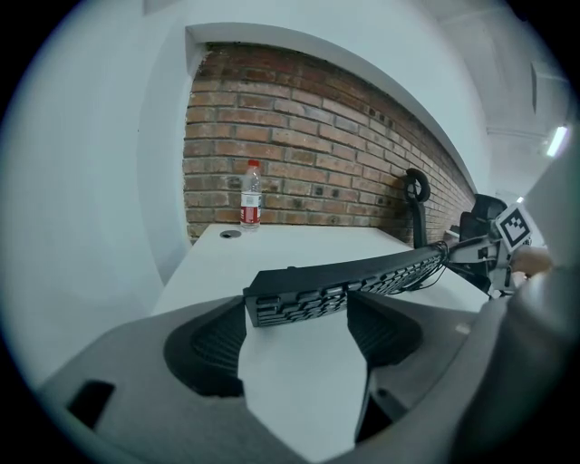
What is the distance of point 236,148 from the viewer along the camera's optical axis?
1.299 feet

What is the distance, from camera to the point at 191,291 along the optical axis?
0.187 m

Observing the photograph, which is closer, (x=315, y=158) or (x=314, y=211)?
(x=315, y=158)

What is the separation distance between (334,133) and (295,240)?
1.443ft

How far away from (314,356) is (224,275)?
0.663 feet

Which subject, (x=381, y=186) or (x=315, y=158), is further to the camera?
(x=381, y=186)

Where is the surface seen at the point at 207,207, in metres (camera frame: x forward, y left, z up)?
(0.438, 0.304, 0.079)

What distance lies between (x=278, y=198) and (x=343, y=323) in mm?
433

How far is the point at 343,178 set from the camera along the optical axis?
53.9 centimetres

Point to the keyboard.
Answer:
[317, 291]

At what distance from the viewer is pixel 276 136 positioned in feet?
1.366

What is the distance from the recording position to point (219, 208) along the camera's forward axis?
451mm

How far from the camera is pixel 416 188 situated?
0.604 metres

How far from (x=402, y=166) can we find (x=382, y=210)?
0.285 metres

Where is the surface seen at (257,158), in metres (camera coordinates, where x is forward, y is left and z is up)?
(0.427, 0.122, 0.245)

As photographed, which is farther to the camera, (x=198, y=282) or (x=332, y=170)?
(x=332, y=170)

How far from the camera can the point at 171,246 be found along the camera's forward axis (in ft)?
1.152

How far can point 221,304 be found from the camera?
0.067m
